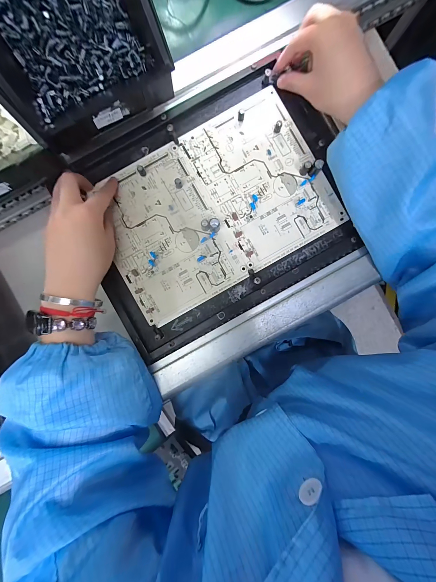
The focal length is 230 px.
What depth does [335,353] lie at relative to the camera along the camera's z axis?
0.41 metres

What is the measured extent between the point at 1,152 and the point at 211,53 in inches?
11.16

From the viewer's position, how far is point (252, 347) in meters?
0.28

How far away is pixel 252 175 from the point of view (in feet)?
0.97

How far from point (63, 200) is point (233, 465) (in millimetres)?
316

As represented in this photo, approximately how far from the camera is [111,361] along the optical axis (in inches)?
8.71

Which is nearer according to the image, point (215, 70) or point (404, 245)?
point (404, 245)

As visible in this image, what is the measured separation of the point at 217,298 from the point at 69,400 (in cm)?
18.0

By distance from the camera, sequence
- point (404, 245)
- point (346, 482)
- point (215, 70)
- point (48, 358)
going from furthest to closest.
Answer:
point (215, 70) > point (404, 245) > point (48, 358) > point (346, 482)

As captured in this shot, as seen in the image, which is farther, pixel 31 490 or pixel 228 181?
pixel 228 181

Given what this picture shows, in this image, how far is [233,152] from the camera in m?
0.29

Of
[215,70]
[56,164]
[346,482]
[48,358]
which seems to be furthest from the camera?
[215,70]

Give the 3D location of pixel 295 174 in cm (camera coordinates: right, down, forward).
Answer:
(10.0, -14.9, 29.4)

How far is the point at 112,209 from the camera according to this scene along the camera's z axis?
291mm

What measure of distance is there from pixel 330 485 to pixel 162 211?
31.7cm

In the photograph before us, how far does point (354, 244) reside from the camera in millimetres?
297

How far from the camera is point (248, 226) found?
294 mm

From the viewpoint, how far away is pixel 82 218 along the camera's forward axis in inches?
9.00

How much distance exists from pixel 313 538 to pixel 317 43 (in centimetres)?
40.6

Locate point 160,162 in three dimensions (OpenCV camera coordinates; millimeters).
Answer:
(-75, -165, 296)

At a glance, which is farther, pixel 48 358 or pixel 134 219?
pixel 134 219

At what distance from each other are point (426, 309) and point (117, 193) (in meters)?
0.41

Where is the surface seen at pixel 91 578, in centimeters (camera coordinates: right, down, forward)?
(-9.1, 20.7, 16.6)
